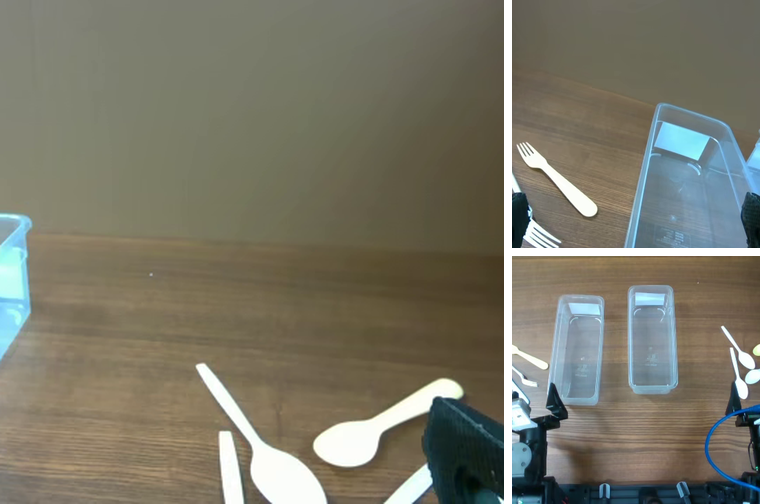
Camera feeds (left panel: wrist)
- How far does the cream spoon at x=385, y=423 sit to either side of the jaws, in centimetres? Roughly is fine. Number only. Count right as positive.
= +14
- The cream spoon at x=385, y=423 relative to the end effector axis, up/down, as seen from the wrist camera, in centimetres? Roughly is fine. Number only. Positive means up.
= -19
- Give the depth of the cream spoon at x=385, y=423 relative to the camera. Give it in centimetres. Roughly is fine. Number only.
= 34
